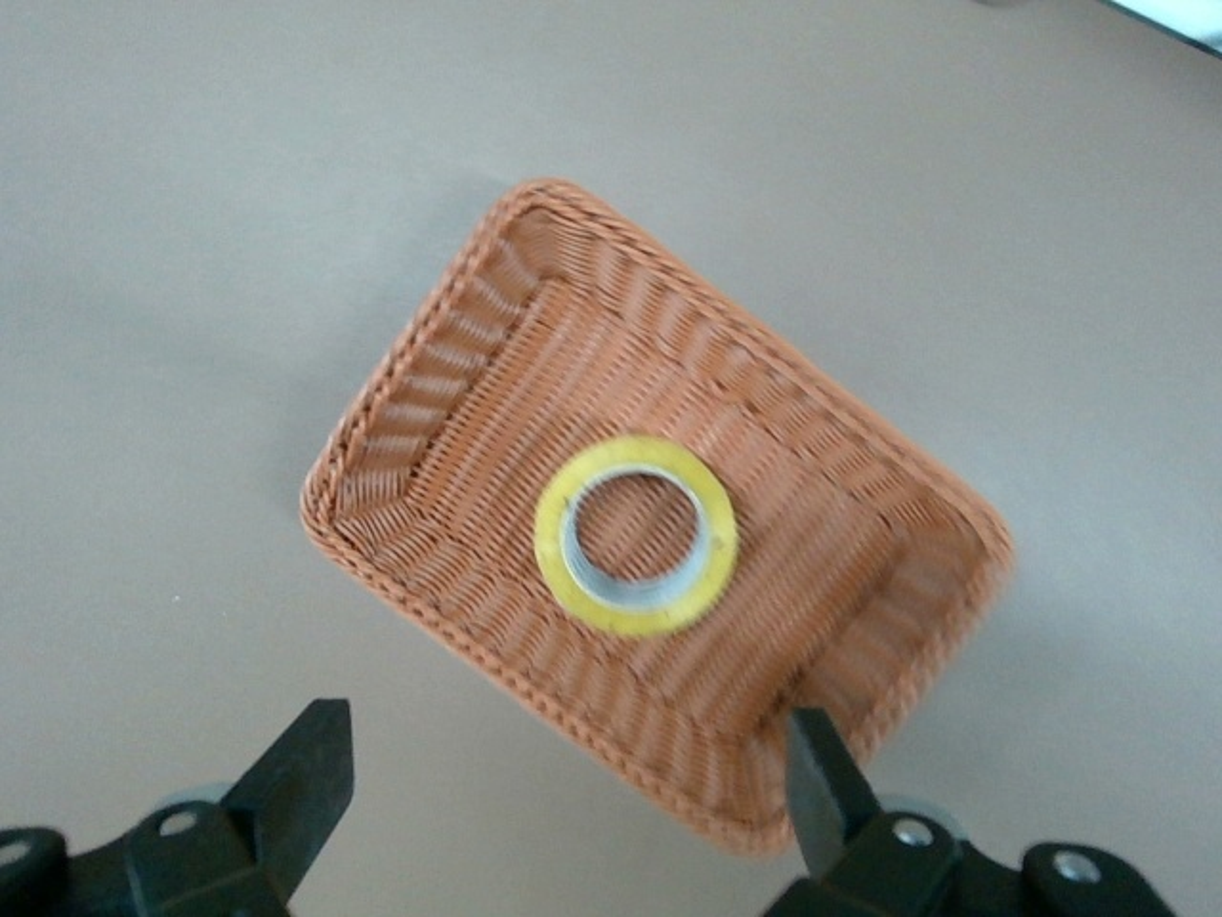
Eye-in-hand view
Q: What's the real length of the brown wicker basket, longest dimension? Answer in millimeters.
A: Around 344 millimeters, longest side.
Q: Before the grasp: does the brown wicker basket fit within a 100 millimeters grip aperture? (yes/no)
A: no
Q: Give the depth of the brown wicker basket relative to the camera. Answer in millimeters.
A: Close to 452 millimeters.
